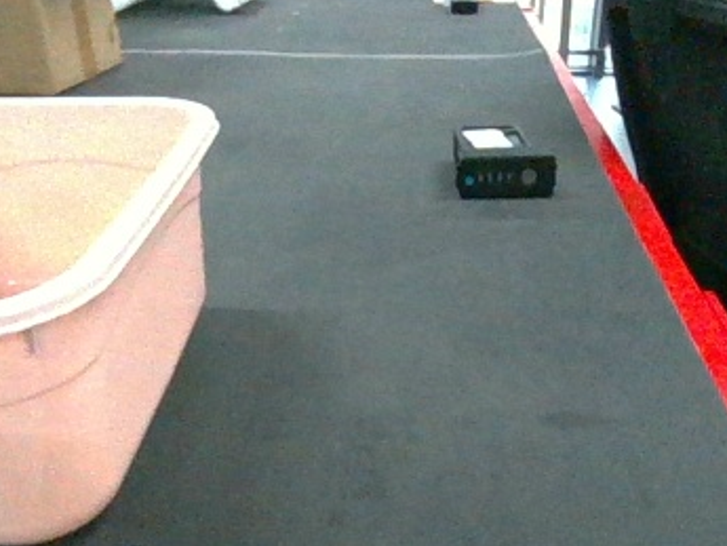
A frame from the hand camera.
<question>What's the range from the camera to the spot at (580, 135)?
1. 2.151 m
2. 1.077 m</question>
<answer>2</answer>
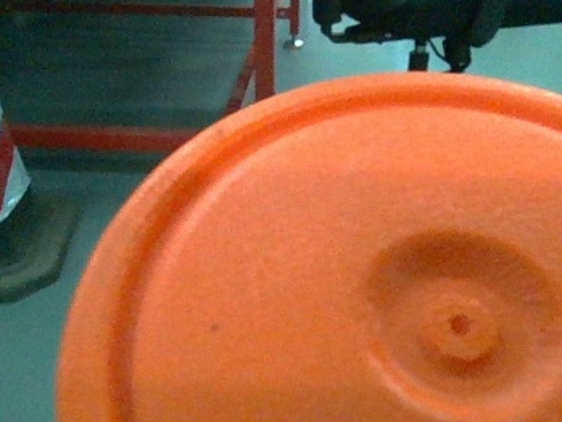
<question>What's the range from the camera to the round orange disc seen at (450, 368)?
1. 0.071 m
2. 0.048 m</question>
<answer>1</answer>
